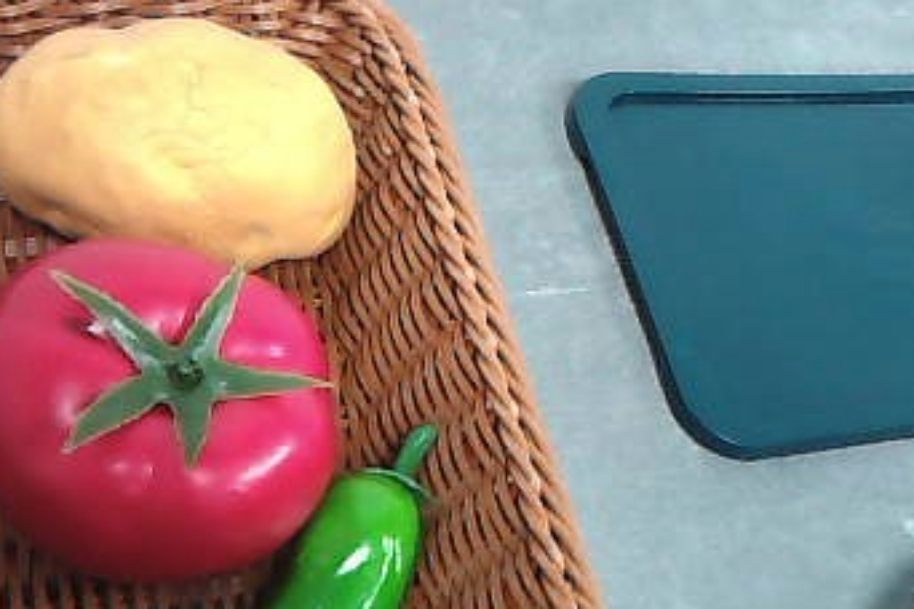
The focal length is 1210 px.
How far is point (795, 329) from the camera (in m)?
0.45
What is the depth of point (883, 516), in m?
0.42
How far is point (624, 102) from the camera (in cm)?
47.4
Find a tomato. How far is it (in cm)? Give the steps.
Pixel: (86, 407)
Edges: (152, 244), (152, 578)
Apparent size = 578 - 244 = 334 px
Physical size: about 7.8 cm
Depth = focal length * physical size / apparent size = 1210 * 7.8 / 334 = 28.3 cm
